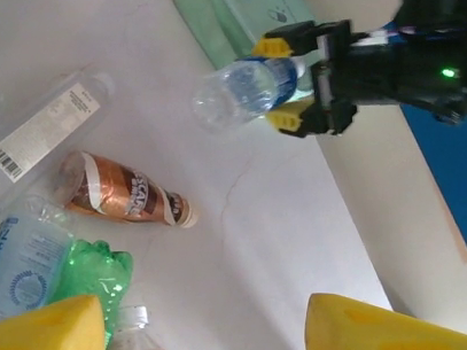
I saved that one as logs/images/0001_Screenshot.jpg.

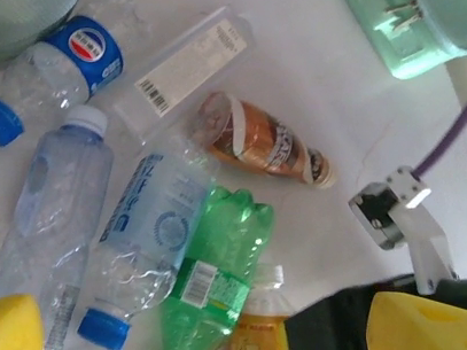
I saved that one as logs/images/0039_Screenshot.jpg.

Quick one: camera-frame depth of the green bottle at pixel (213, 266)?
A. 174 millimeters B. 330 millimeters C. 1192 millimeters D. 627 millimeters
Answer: B
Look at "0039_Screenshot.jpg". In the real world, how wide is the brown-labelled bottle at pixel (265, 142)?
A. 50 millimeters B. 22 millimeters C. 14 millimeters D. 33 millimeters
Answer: A
